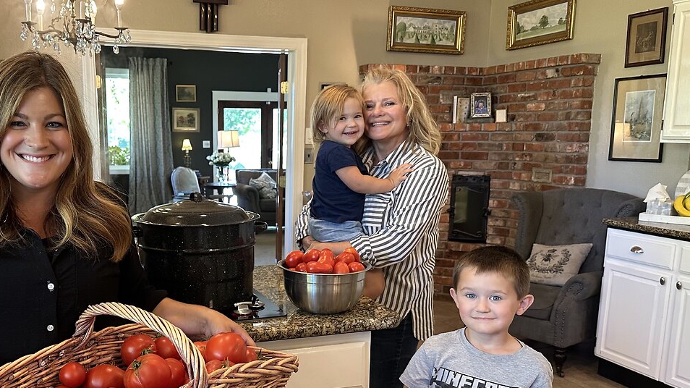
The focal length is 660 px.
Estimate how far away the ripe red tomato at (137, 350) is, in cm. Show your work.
Opposite edges: (120, 355), (155, 338)
Actual size ≈ 7.9 cm
Size in the image = √((155 − 120)² + (355 − 338)²) = 39 px
Depth = focal length × actual size ÷ size in the image = 660 × 7.9 ÷ 39 = 133.7 cm
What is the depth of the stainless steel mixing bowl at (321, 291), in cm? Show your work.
Opposite edges: (284, 285), (362, 295)
Actual size ≈ 22.6 cm
Size in the image = √((362 − 284)² + (295 − 285)²) = 79 px
Depth = focal length × actual size ÷ size in the image = 660 × 22.6 ÷ 79 = 188.8 cm
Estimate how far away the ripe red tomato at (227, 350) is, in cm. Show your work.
Opposite edges: (204, 349), (246, 349)
Actual size ≈ 8.0 cm
Size in the image = 246 − 204 = 42 px
Depth = focal length × actual size ÷ size in the image = 660 × 8.0 ÷ 42 = 125.7 cm
